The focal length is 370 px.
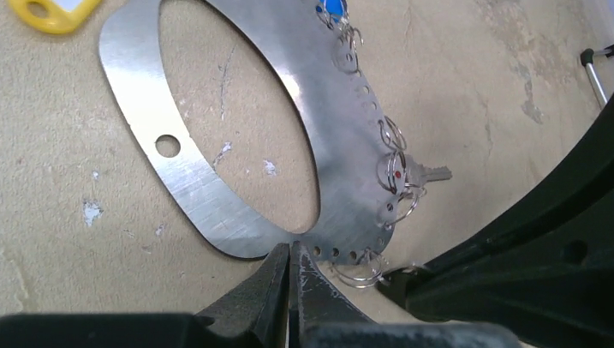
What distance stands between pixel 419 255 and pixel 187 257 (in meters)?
0.125

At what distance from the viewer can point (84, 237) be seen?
0.388 ft

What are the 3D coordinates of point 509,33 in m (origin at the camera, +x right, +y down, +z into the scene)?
(0.182, -0.127, 0.331)

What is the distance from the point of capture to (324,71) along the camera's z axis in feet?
0.635

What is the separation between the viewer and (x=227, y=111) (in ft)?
0.519

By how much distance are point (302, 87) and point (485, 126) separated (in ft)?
0.526

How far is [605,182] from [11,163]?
0.188 meters

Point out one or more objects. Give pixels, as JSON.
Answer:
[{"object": "keyring", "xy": [394, 173]}]

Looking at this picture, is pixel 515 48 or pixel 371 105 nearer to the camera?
pixel 371 105

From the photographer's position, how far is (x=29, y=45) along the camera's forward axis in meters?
0.124

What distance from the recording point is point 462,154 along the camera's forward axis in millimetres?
245

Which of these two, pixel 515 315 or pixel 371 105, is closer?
pixel 515 315

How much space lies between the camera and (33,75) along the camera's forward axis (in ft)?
0.402

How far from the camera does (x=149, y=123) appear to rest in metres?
0.139

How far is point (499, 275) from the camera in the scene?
13.5cm

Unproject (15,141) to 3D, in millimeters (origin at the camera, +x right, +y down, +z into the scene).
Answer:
(-91, -10, 115)

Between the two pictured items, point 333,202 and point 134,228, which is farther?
point 333,202

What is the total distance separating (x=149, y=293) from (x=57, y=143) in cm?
5.8
